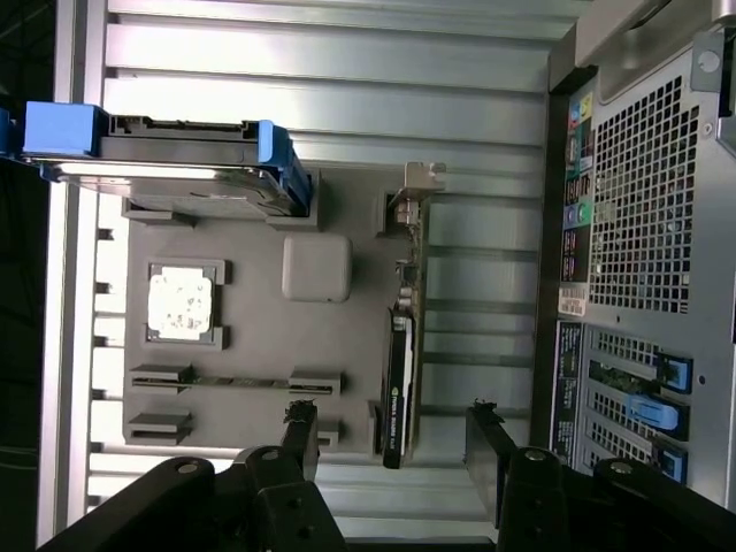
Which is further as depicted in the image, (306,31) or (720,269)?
(306,31)

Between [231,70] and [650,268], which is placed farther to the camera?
[231,70]

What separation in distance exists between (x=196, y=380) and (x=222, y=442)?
5.4cm

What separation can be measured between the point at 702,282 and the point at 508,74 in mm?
217

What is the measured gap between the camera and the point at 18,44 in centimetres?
116.2

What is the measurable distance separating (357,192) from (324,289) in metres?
0.158

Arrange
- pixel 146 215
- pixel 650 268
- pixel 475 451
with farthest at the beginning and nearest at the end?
pixel 146 215, pixel 650 268, pixel 475 451

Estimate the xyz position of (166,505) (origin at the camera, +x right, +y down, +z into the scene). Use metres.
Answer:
(-0.038, 0.042, 0.084)

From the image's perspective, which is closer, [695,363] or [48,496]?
[695,363]

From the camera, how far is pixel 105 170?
18.5cm

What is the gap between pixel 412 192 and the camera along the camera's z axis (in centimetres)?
22.6

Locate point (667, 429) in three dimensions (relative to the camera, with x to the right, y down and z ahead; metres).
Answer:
(0.136, 0.067, 0.202)

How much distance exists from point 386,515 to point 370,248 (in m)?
0.203

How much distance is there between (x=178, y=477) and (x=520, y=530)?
0.066m

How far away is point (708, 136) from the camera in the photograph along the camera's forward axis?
0.620 ft

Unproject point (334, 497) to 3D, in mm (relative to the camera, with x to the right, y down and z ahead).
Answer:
(-25, 164, 343)

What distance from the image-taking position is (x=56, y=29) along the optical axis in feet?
1.092

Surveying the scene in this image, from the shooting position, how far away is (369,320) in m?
0.335

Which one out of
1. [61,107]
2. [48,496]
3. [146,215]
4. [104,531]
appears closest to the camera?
[104,531]

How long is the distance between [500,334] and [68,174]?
286mm

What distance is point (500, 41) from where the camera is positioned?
33.6 cm

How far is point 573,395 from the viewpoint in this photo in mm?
324

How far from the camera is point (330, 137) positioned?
0.337 m
